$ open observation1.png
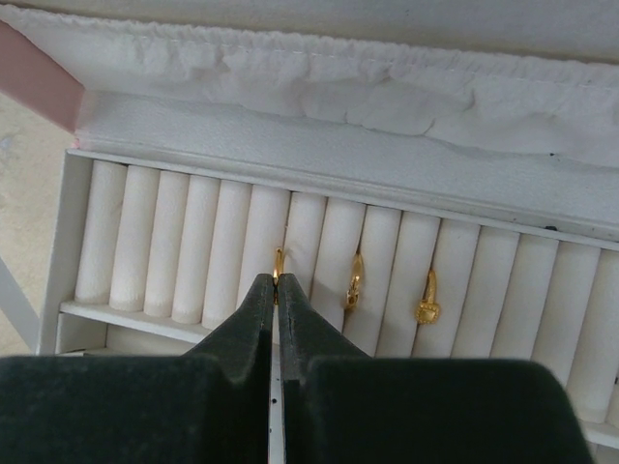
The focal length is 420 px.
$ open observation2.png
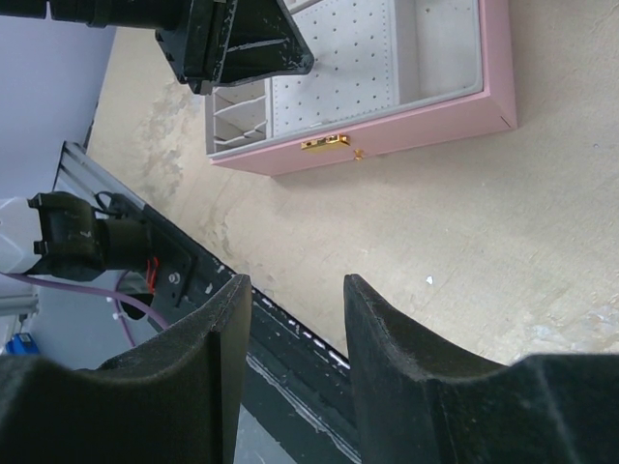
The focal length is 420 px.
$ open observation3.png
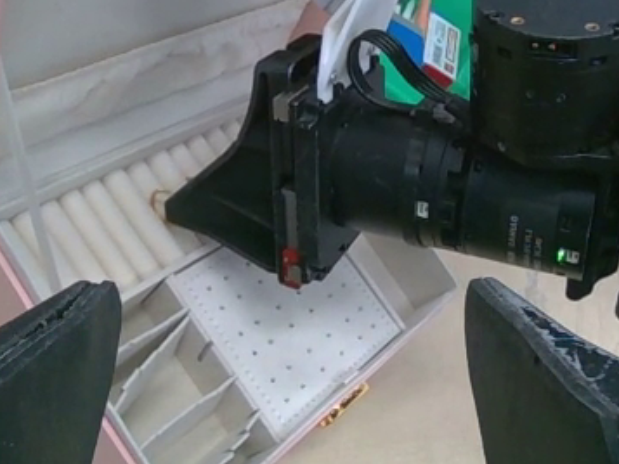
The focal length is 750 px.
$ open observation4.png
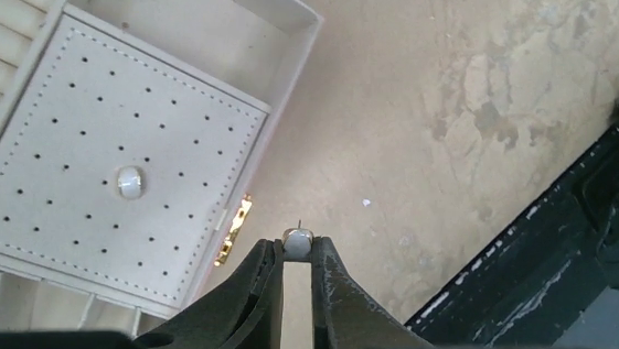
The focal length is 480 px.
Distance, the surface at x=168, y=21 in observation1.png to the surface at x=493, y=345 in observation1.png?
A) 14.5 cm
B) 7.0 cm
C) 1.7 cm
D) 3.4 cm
A)
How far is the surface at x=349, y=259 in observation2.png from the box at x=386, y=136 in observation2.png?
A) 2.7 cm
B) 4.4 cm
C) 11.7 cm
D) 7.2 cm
C)
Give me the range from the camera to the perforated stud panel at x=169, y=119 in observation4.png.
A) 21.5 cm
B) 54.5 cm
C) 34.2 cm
A)
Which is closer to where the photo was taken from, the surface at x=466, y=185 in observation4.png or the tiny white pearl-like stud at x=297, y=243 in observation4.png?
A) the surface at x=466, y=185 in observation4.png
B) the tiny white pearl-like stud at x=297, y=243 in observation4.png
B)
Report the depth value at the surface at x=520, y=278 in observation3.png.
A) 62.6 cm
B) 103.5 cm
A)
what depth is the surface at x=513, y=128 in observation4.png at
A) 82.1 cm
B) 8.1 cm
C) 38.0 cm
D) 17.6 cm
C)
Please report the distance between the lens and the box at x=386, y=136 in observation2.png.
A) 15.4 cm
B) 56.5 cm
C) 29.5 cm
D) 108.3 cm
C)
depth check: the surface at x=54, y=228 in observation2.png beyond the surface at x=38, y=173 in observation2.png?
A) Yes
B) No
B)
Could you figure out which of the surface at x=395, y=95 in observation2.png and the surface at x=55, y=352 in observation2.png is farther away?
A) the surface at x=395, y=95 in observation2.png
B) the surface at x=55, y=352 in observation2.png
B)
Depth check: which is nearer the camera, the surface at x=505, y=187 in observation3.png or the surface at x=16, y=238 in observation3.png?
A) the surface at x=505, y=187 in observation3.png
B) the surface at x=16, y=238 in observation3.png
A)
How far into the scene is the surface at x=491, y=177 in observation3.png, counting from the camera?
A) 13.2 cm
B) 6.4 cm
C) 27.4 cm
C)
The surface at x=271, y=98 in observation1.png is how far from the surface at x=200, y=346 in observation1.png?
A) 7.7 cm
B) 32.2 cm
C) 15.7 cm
A)
